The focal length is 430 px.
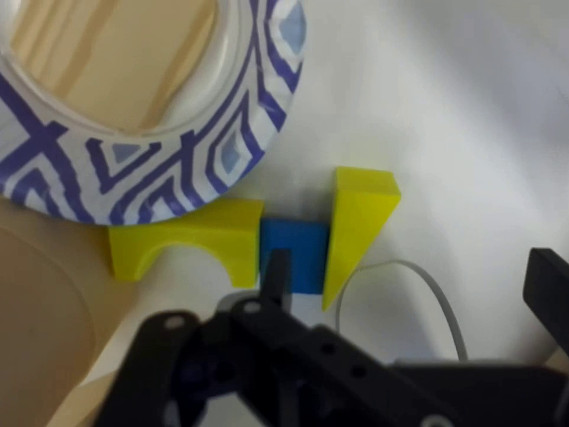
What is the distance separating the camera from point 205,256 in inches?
8.57

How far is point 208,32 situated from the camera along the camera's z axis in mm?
167

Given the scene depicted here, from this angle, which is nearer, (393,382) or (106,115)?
(393,382)

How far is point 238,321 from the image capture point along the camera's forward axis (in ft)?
0.36

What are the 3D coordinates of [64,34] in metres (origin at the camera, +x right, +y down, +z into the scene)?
(-0.082, -0.067, 0.173)

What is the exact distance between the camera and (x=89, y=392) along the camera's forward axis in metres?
0.24

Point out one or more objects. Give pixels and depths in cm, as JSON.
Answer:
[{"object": "blue square-faced block", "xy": [304, 255], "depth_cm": 19.1}, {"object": "yellow wedge-shaped block", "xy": [358, 220], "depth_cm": 17.3}, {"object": "yellow arch-shaped block", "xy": [221, 223], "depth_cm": 17.9}]

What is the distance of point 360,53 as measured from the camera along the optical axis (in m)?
0.18

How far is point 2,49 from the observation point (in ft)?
0.58

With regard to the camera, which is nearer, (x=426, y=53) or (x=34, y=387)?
(x=34, y=387)

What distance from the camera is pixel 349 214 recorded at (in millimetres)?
172

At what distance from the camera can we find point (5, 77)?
6.95 inches

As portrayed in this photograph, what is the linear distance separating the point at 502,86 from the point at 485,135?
0.02 meters

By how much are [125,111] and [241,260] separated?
0.08 metres

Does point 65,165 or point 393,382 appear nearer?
point 393,382

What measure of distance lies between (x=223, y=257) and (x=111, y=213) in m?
0.04

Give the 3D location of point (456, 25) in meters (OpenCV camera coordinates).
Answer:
(0.069, -0.076, 0.169)

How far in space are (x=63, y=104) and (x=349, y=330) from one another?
17.1 centimetres
